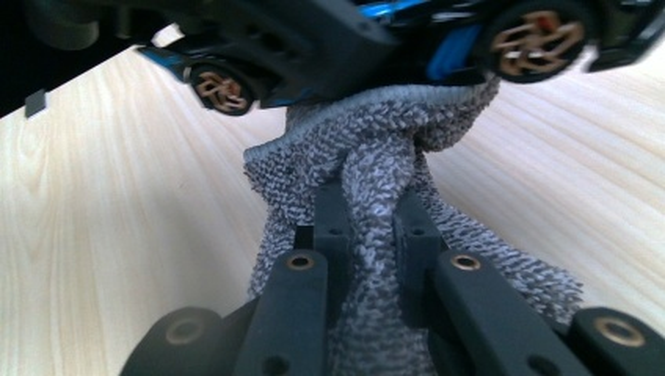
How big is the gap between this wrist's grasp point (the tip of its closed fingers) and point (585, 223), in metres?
0.104

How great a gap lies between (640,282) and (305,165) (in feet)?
0.433

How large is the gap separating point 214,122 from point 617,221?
0.243 m

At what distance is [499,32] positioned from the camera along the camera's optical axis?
7.3cm

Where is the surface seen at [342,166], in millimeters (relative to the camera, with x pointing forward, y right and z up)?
(97, 3, 6)

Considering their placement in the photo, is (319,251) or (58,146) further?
(58,146)

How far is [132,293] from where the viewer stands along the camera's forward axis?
0.598ft

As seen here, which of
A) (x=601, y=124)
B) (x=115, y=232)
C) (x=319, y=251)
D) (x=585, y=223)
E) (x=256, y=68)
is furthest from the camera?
(x=115, y=232)

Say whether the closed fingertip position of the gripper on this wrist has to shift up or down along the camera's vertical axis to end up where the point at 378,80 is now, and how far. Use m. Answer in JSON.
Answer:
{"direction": "up", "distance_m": 0.037}

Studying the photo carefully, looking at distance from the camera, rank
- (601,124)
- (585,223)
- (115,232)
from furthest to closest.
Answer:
(115,232), (601,124), (585,223)

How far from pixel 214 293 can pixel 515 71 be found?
0.517 feet

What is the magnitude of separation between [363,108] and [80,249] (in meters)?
0.216

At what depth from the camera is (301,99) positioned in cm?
10.4

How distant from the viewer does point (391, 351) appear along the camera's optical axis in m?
0.076

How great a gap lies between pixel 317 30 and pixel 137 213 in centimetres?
19.3

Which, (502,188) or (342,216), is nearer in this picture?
(342,216)

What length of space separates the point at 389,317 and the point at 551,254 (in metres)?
0.099

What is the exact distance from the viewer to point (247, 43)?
0.271 ft

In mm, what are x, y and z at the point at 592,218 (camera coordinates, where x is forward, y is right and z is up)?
(143, 111, -13)

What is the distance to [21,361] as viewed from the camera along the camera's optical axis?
0.577 feet

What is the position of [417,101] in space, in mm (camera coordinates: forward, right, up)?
(87, 22, 22)

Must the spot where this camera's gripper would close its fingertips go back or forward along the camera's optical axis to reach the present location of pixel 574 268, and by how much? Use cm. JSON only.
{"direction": "forward", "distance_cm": 2.2}

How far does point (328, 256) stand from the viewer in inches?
3.04

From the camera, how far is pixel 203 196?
21.1 centimetres

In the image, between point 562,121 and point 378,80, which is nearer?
point 378,80

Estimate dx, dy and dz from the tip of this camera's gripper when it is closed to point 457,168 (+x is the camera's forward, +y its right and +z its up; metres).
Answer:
(0.063, 0.056, 0.019)

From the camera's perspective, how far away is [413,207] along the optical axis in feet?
0.286
